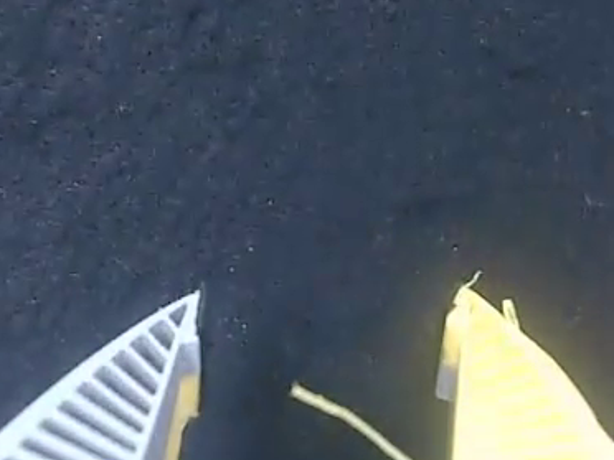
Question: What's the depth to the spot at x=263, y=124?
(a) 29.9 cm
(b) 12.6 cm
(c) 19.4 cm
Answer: c

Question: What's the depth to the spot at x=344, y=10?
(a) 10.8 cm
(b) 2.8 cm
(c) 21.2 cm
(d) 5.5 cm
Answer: c

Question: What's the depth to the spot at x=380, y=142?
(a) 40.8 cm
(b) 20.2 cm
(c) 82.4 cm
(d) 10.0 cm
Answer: b

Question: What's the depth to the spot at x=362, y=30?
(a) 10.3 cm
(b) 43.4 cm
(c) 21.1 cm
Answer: c

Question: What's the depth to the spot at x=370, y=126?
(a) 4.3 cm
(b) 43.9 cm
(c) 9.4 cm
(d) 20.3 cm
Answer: d

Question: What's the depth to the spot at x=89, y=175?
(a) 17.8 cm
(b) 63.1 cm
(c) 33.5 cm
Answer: a

